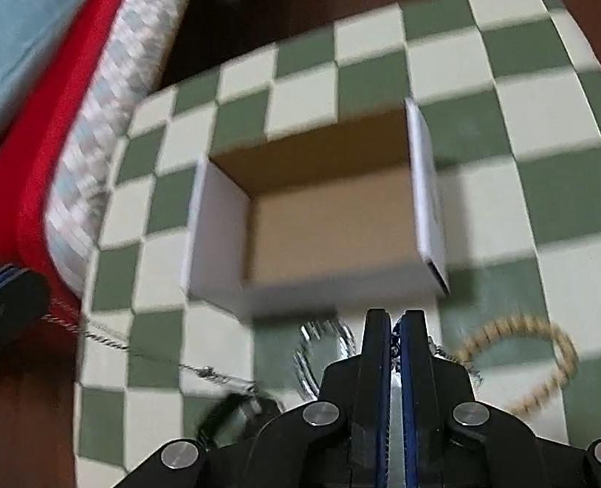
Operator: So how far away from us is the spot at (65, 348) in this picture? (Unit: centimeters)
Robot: I'd estimate 78.1cm.
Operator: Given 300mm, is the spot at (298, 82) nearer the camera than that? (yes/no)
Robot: no
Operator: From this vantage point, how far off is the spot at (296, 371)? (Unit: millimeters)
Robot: About 342mm from the camera.
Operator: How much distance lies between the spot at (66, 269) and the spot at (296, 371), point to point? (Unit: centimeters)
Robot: Estimated: 38.8cm.
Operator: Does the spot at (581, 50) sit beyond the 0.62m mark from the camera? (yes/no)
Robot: no
